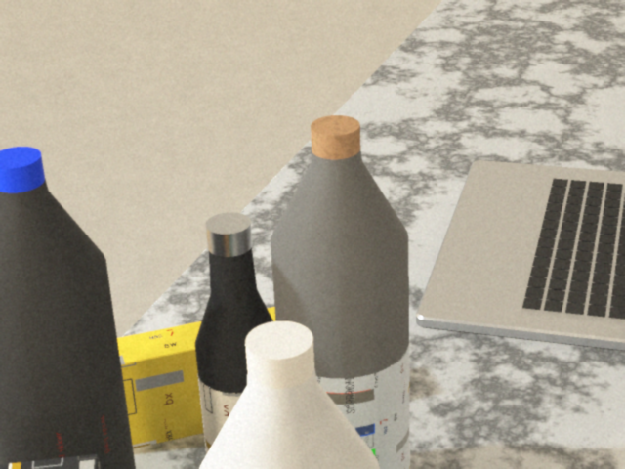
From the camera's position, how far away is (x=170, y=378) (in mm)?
964

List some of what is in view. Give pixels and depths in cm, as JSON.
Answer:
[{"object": "bottle", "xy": [350, 287], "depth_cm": 75.9}]

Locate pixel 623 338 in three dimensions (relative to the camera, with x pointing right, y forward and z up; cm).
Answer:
(26.7, 107.0, -8.9)

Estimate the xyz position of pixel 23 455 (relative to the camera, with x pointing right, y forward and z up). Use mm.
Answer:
(-183, 789, -140)

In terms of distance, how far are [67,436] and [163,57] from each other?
340.6 cm

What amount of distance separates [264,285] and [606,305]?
320mm

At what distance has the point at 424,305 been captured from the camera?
3.705 ft

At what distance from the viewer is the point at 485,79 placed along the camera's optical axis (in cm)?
162.2

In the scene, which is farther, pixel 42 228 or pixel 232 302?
pixel 232 302

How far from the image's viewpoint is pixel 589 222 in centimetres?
125.0

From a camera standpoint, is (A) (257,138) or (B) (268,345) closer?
(B) (268,345)

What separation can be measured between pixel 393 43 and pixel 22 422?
11.333 feet

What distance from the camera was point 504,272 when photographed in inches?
46.23

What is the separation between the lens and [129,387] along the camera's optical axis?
0.957 metres

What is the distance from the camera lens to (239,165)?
11.003 feet

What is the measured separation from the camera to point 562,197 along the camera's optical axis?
1.298 m

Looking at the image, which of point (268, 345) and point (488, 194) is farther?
point (488, 194)

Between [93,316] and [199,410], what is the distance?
0.249 meters
